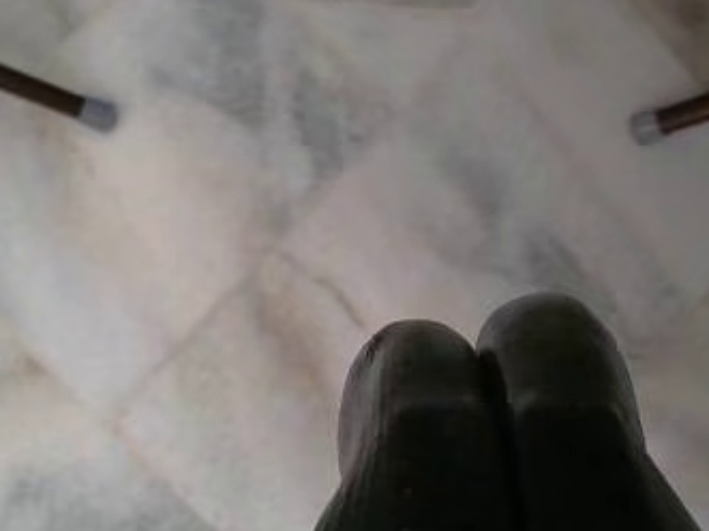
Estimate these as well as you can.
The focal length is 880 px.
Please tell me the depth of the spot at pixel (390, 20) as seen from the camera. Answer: About 0.762 meters.
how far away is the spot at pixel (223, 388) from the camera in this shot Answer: About 0.717 meters.
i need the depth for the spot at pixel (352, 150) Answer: About 0.740 meters.
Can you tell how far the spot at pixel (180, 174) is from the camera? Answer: About 0.761 meters.
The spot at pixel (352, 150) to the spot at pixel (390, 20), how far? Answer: About 0.122 meters.
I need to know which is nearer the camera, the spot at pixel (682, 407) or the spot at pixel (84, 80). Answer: The spot at pixel (682, 407).
